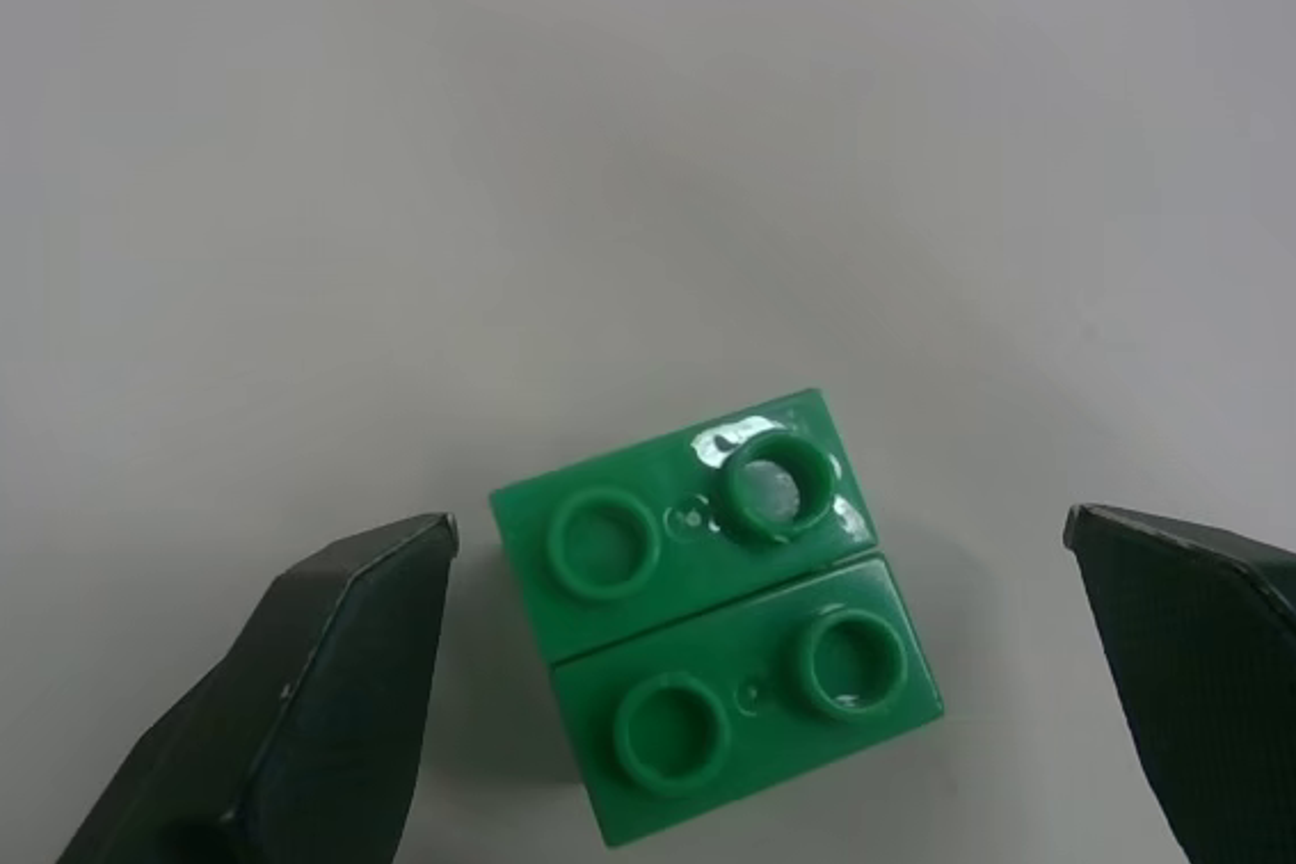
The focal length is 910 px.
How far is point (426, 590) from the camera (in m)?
0.087
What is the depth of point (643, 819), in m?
0.090
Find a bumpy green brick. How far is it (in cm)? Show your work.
Location: (712, 609)
Edges: (576, 760), (910, 629)
Size in the image = √((910 − 576)² + (760 − 629)²) = 359 px
True size ≈ 3.7 cm
Distance from the camera = focal length × true size / size in the image = 910 × 3.7 / 359 = 9.4 cm
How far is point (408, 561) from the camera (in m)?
0.083
